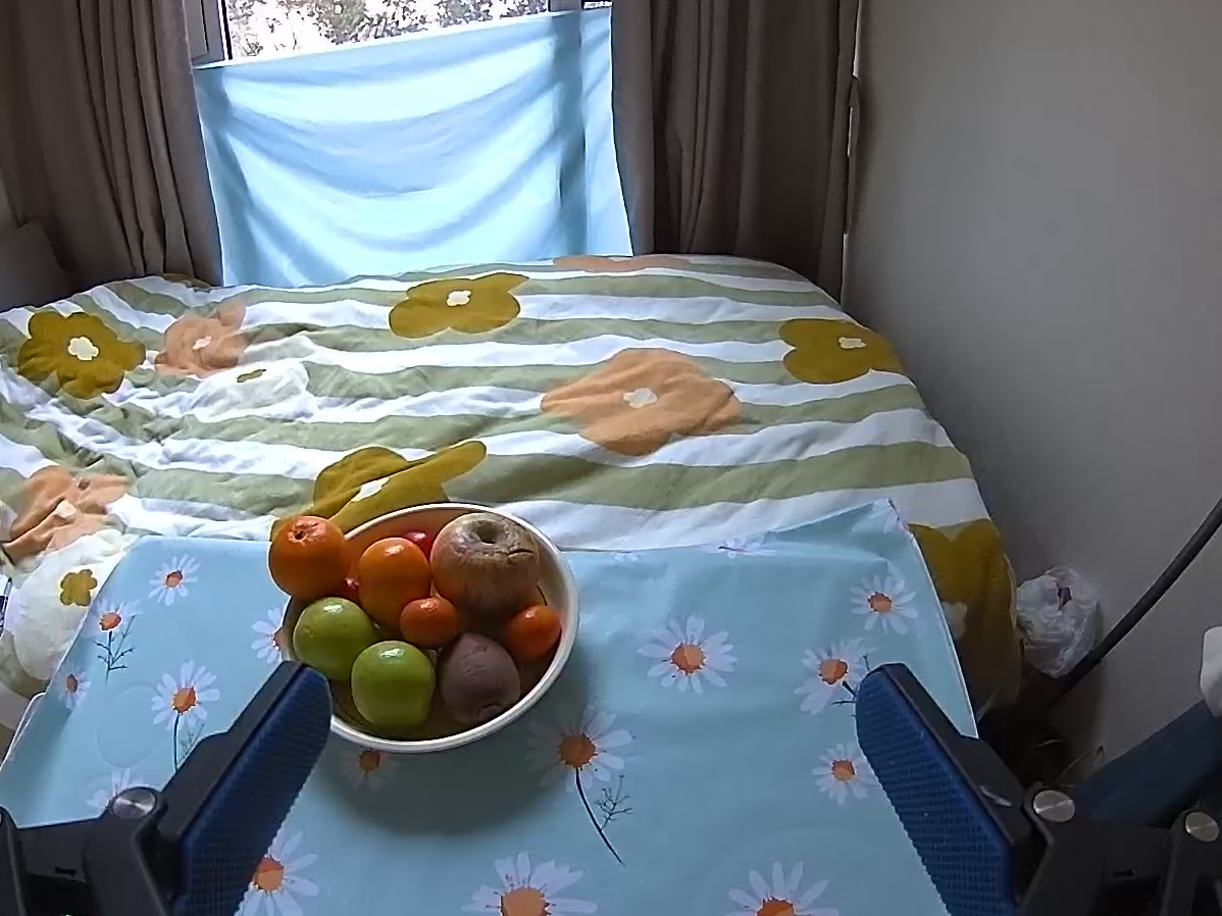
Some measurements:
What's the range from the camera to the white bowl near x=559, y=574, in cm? 41.1
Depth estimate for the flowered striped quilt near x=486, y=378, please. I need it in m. 0.983
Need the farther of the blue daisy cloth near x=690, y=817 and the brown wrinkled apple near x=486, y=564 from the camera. brown wrinkled apple
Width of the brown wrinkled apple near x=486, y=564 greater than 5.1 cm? yes
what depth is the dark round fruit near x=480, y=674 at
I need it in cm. 34.4
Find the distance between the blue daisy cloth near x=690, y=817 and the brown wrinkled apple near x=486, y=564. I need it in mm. 192
